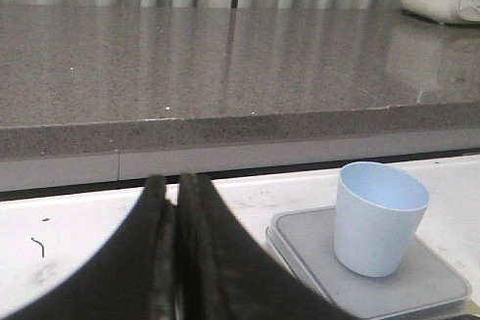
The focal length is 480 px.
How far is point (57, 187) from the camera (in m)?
0.590
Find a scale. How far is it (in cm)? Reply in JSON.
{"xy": [420, 303], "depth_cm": 41.3}
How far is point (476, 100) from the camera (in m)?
0.712
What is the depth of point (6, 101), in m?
0.598
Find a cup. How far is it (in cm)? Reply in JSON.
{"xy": [381, 242], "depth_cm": 41.0}
